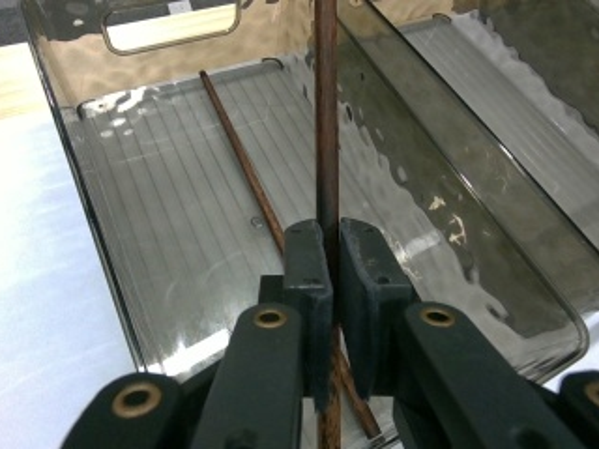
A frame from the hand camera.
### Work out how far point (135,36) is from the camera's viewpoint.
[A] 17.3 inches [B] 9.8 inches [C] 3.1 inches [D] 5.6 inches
[B] 9.8 inches

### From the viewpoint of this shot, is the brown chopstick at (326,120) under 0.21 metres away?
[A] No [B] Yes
[B] Yes

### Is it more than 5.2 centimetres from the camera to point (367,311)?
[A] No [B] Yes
[B] Yes

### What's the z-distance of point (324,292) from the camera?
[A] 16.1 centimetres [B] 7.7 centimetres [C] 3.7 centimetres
[B] 7.7 centimetres

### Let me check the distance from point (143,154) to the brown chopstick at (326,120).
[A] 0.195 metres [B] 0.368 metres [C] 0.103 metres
[A] 0.195 metres

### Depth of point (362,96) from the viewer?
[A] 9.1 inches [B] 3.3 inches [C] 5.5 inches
[A] 9.1 inches

